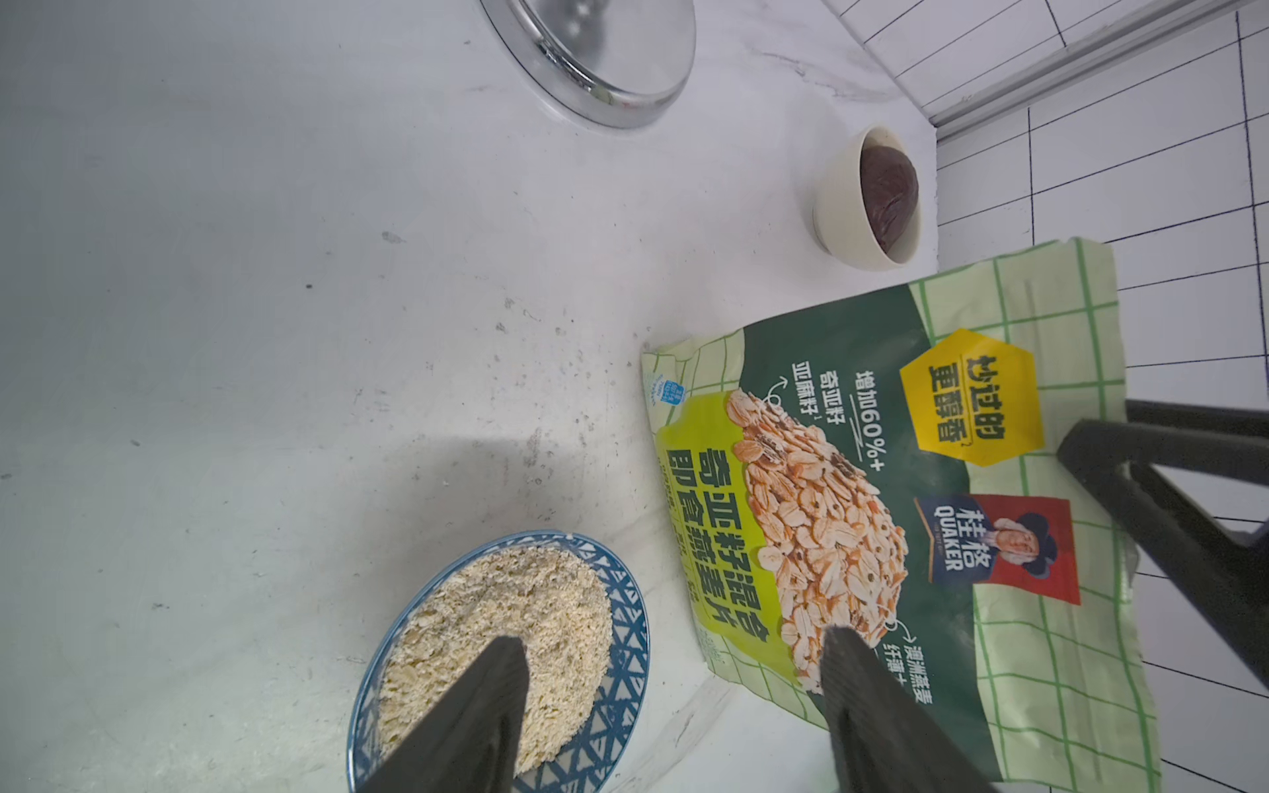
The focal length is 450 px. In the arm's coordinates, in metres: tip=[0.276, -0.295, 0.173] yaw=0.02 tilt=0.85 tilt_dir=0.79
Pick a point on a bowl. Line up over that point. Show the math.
Bowl: at (839, 219)
Spot straight below the gripper: (489, 553)
Error right in the picture ≈ 0.278 m
Error up in the picture ≈ 0.209 m
Picture right, in the arm's axes = (cos(yaw), sin(yaw)) = (cos(0.02), sin(0.02)) = (1.000, 0.020)
Picture up, in the arm's axes = (-sin(yaw), cos(yaw)) = (-0.020, 1.000)
Move = error right × picture right + error up × picture up = 0.278 × (1.000, 0.020) + 0.209 × (-0.020, 1.000) = (0.274, 0.215) m
Goal = tip + move = (0.276, -0.295) + (0.274, 0.215) = (0.550, -0.080) m
Distance to move = √(0.274² + 0.215²) = 0.348 m
Already lined up (within 0.02 m)? 0.348 ≥ 0.02, so no
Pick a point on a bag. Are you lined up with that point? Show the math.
Bag: at (874, 497)
Spot straight below the gripper: (489, 553)
Error right in the picture ≈ 0.126 m
Error up in the picture ≈ 0.019 m
Picture right, in the arm's axes = (cos(yaw), sin(yaw)) = (cos(0.02), sin(0.02)) = (1.000, 0.020)
Picture up, in the arm's axes = (-sin(yaw), cos(yaw)) = (-0.020, 1.000)
Move = error right × picture right + error up × picture up = 0.126 × (1.000, 0.020) + 0.019 × (-0.020, 1.000) = (0.126, 0.022) m
Goal = tip + move = (0.276, -0.295) + (0.126, 0.022) = (0.402, -0.273) m
Distance to move = √(0.126² + 0.022²) = 0.128 m
Lined up (within 0.02 m)? 0.128 ≥ 0.02, so no
